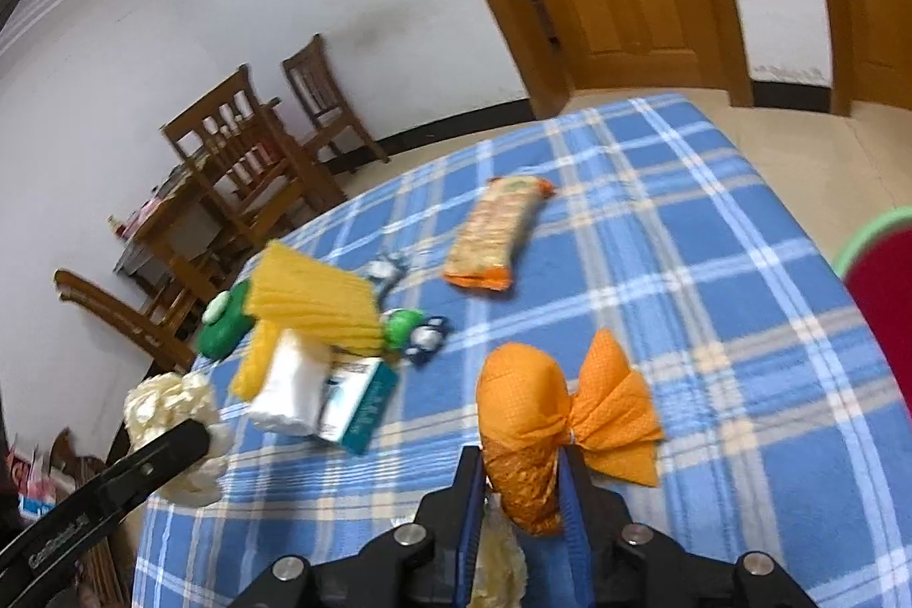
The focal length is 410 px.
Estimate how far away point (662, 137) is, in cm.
26.6
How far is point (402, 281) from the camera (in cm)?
27.1
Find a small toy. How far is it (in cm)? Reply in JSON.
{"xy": [428, 335], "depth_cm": 20.8}
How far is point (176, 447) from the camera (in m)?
0.126
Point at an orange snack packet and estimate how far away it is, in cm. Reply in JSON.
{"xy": [495, 228], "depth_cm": 23.0}
